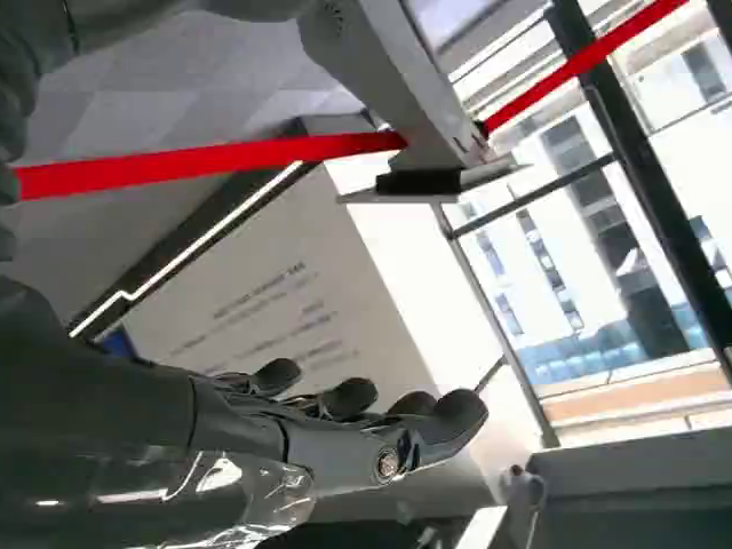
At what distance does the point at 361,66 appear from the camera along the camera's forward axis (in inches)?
46.21

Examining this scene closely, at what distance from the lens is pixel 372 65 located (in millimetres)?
1158

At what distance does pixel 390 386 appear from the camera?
3786 millimetres

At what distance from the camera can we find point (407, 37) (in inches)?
49.30

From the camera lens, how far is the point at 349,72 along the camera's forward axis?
1.199 m

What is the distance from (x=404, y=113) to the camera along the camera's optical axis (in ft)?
3.775

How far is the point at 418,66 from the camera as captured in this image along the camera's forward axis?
3.988ft

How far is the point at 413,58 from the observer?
1.219 m

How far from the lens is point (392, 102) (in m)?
1.157

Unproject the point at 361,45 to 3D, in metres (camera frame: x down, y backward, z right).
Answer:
(-0.536, -1.156, -0.011)

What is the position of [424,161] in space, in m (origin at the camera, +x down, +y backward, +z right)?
(-0.263, -1.160, 0.136)
